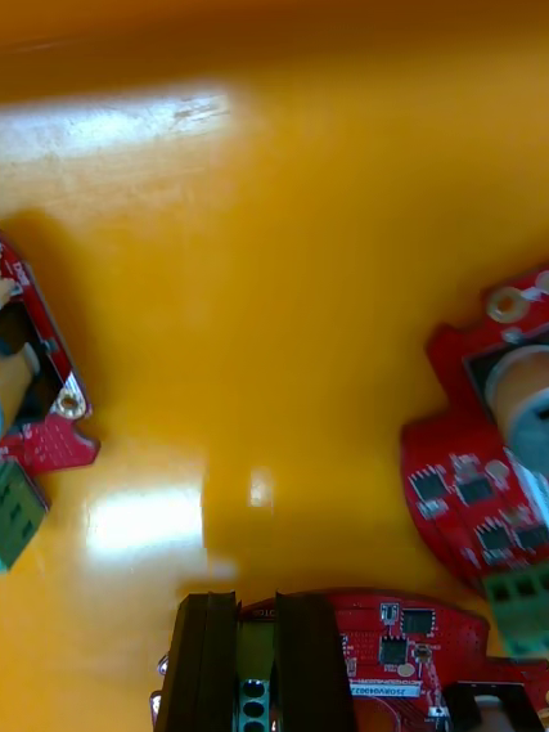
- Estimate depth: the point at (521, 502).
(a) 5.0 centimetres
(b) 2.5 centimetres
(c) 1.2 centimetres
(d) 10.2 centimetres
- d
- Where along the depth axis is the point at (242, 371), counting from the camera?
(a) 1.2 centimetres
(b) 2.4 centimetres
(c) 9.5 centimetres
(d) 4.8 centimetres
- c
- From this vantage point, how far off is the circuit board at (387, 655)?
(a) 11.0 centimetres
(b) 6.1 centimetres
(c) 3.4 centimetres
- a
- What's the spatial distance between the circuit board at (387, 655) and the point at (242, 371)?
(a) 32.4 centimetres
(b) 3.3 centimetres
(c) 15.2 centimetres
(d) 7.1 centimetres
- d
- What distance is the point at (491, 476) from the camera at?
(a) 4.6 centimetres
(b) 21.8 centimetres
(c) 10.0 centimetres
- c
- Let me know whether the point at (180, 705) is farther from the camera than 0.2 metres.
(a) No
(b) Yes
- a
